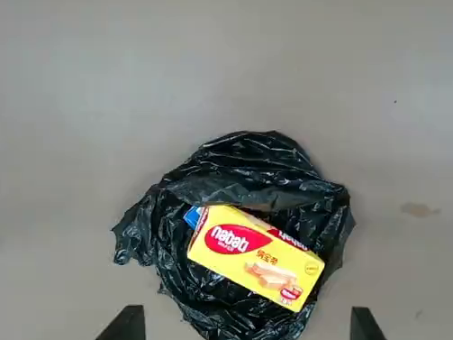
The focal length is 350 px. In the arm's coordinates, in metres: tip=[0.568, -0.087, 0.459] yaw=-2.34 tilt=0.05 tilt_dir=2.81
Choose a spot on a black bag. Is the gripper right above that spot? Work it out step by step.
Black bag: at (261, 173)
Going straight down, the gripper lands at: (261, 195)
Gap right in the image ≈ -0.001 m
Gap up in the image ≈ 0.020 m
Image right, in the arm's axes = (cos(yaw), sin(yaw)) = (cos(-2.34), sin(-2.34)) = (-0.696, -0.718)
Image up, in the arm's axes = (-sin(yaw), cos(yaw)) = (0.718, -0.696)
Move = gap right * image right + gap up * image up = -0.001 * (-0.696, -0.718) + 0.020 * (0.718, -0.696) = (0.015, -0.013) m
New position = tip + move = (0.568, -0.087) + (0.015, -0.013) = (0.583, -0.100) m
Distance to move = sqrt(0.015^2 + (-0.013)^2) = 0.01985 m
Lined up (within 0.02 m)? 0.01985 < 0.02, so yes
